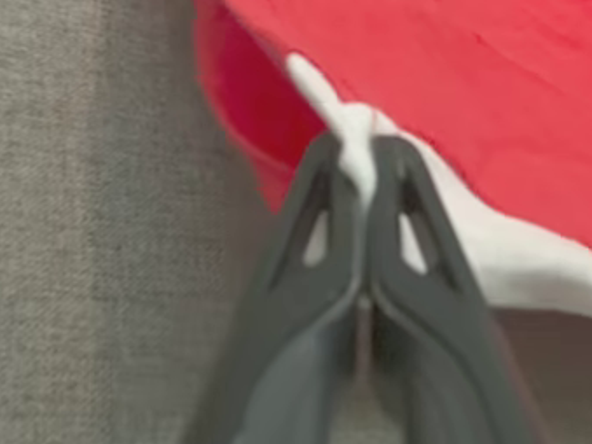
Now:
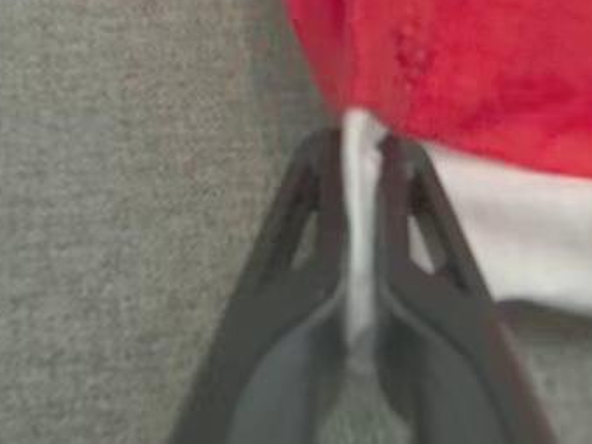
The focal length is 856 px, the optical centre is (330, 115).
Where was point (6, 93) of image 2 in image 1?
out of view
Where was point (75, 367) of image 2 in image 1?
out of view
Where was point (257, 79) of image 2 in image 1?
[84, 234]
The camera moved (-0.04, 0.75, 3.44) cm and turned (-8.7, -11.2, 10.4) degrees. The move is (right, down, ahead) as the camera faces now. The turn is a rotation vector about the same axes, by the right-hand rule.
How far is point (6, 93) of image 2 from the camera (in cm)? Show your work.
In image 1: out of view, so can't triangulate
Estimated depth: about 11.1 cm
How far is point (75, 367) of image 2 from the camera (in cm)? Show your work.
In image 1: out of view, so can't triangulate
Estimated depth: about 9.9 cm
